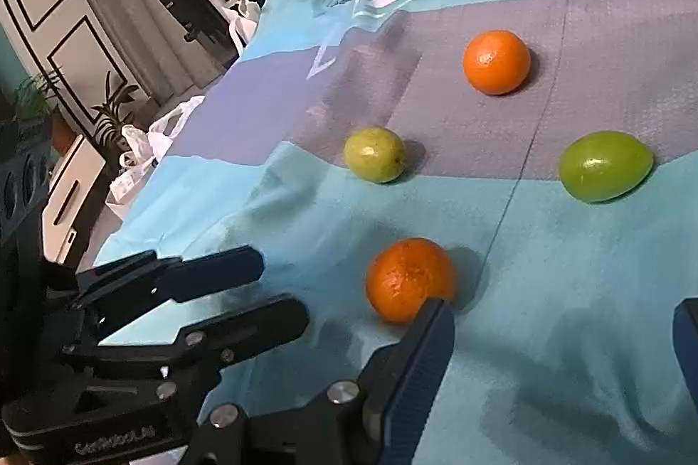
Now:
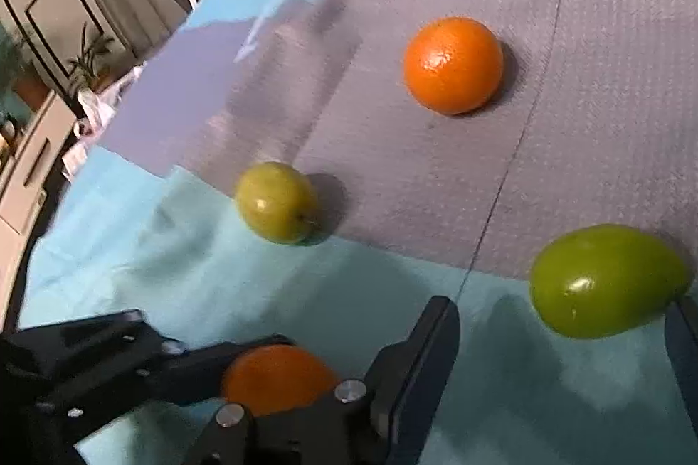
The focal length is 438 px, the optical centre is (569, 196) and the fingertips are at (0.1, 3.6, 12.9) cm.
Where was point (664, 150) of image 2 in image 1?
[641, 98]
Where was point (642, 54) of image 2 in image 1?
[623, 45]
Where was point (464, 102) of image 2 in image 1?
[506, 85]
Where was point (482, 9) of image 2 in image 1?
[511, 26]
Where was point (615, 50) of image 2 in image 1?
[605, 45]
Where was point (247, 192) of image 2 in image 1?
[357, 143]
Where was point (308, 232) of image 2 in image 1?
[400, 173]
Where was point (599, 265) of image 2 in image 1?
[603, 152]
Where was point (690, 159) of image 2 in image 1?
[658, 101]
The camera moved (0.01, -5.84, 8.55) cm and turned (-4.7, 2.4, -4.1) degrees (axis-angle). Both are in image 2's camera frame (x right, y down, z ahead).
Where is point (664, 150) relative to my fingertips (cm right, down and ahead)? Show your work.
Match in image 1: (641, 98)
Lens distortion: small
With the camera's turn undone = (641, 98) rotated by (4.7, -2.4, 4.1) degrees = (632, 65)
Parallax in y = 65 - 150 = -85 px
Pixels from centre = 65 - 196 = -131 px
Depth = (focal length · move down - pixels from centre · move ahead) / parallax = (438 · (-5.84) - (-131) · 8.55) / (-85) = (-2557.92 - (-1120.05)) / (-85) = -1437.87 / (-85) = 16.9 cm
Right of the camera = (x - centre x) · depth / focal length = (664 - 569) · 16.9 / 438 = 3.7 cm
Down from the camera = (y - centre y) · depth / focal length = (150 - 196) · 16.9 / 438 = -1.8 cm
Offset = (right, down, depth) - fingertips = (3.7, -1.8, 16.9) - (0.1, 3.6, 12.9) = (3.6, -5.4, 4.0) cm
If I closed now, would that point be between the fingertips? no
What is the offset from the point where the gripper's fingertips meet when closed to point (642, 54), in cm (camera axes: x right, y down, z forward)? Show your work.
Match in image 1: (623, 45)
Lens distortion: too large to triangulate
Estimated depth ≈ 18.9 cm
Right of the camera ≈ 3.3 cm
Down from the camera ≈ -6.5 cm
Offset = (right, down, depth) - fingertips = (3.3, -6.5, 18.9) - (0.1, 3.6, 12.9) = (3.2, -10.1, 6.0) cm
If I closed now, would that point be between the fingertips? no
